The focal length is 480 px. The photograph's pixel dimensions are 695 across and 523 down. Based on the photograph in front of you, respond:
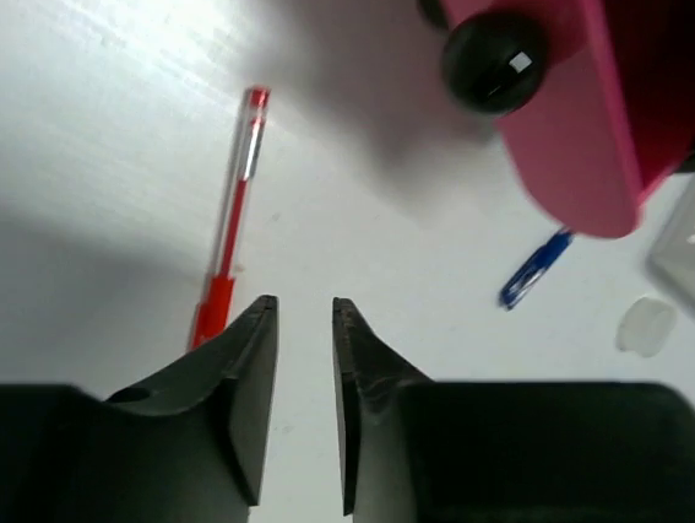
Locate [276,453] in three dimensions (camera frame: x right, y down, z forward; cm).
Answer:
(-4.1, 11.0, 27.5)

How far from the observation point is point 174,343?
0.720ft

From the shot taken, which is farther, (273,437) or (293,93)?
(273,437)

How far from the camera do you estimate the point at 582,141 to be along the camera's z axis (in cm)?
16.5

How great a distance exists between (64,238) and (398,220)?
0.533 ft

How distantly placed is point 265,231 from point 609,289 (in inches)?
12.37

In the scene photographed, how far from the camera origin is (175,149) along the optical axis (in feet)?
0.631

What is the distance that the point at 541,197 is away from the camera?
0.207m

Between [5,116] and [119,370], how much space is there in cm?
11.3

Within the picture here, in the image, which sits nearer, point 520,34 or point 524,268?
point 520,34

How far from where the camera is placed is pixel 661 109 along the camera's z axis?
197 millimetres

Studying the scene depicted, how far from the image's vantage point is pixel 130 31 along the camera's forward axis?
17.1 centimetres

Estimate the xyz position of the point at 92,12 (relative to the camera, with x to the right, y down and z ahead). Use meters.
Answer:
(-0.090, -0.088, 0.163)

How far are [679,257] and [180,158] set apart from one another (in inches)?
15.85

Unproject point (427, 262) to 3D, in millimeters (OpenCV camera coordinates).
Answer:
(47, 0, 286)

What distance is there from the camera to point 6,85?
15.6 centimetres

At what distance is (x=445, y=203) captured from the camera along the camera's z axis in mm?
279

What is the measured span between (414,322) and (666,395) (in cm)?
26.6

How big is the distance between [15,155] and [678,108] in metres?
0.253

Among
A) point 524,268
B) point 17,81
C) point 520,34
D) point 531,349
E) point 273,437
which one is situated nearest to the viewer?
point 520,34

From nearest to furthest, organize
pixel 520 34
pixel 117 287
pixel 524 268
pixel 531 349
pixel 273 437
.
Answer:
pixel 520 34 → pixel 117 287 → pixel 273 437 → pixel 524 268 → pixel 531 349

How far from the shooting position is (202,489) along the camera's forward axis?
68mm
